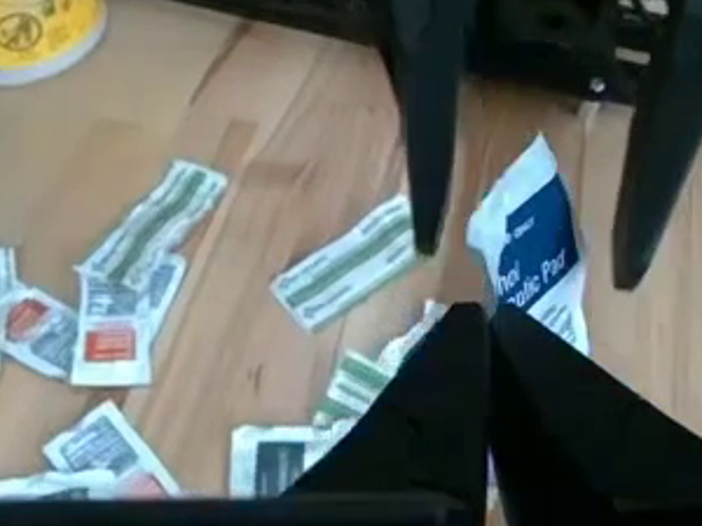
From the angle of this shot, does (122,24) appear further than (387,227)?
Yes

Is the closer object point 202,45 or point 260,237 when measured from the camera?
point 260,237

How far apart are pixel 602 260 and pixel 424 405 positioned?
339 millimetres

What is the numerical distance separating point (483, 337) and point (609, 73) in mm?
396

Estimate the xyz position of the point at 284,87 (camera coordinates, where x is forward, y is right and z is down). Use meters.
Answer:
(0.445, -0.038, -0.104)

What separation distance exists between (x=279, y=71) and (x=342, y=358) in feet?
0.632

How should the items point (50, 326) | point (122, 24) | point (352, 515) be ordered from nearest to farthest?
point (352, 515)
point (50, 326)
point (122, 24)

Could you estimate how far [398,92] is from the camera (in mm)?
150

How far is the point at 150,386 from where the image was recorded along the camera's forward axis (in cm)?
34.6

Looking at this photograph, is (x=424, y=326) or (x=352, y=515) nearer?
(x=352, y=515)

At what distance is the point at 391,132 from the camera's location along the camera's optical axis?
431 mm

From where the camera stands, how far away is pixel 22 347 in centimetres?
35.2

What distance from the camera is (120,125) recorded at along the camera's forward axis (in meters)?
0.425

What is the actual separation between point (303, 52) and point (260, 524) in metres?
0.449

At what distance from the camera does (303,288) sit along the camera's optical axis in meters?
0.375

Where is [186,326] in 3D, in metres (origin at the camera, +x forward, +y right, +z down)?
(0.362, -0.075, 0.029)

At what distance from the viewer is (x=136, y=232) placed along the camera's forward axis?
387 mm

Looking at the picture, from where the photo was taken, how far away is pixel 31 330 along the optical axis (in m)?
0.356

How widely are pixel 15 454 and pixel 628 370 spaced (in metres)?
0.272

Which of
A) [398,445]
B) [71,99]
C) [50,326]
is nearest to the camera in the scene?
[398,445]

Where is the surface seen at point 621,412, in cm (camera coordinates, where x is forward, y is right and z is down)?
(7.0, 2.5, 1.4)

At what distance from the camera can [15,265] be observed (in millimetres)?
373

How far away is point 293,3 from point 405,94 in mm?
350
